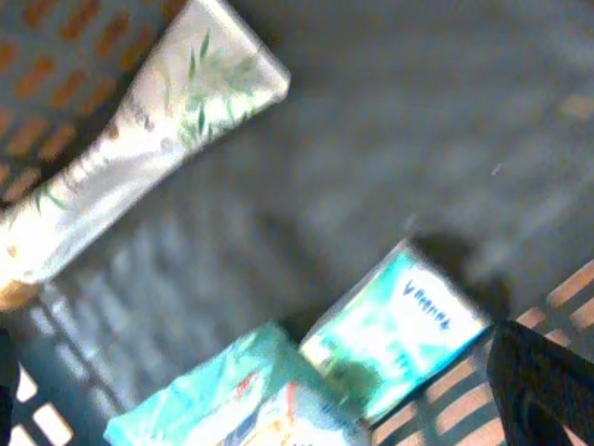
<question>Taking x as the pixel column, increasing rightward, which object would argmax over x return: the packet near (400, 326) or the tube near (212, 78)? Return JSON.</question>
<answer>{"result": "the packet"}</answer>
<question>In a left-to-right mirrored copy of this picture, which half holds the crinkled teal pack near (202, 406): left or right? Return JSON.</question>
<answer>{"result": "right"}</answer>
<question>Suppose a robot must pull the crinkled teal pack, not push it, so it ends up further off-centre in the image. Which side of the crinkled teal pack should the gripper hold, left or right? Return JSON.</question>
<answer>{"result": "left"}</answer>
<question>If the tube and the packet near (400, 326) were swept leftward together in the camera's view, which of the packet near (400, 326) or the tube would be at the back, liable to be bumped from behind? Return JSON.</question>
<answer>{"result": "the packet"}</answer>
